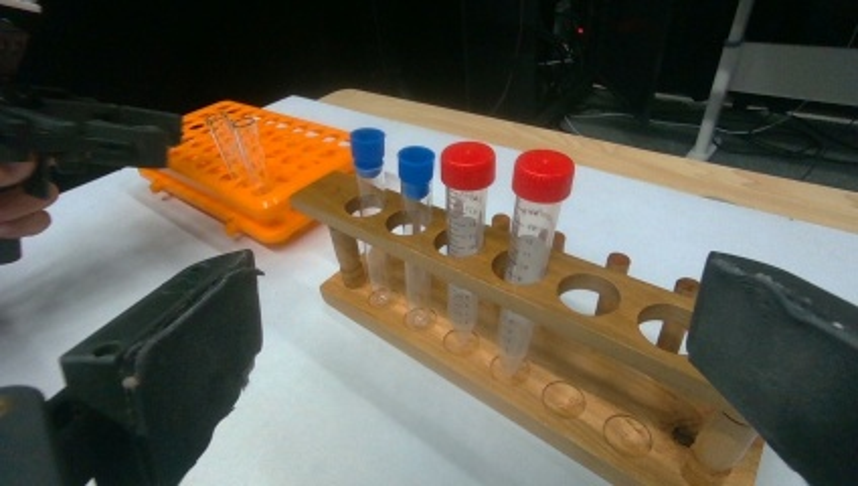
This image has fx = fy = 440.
need width of the red cap @ (468,156)
Round it.

2 cm

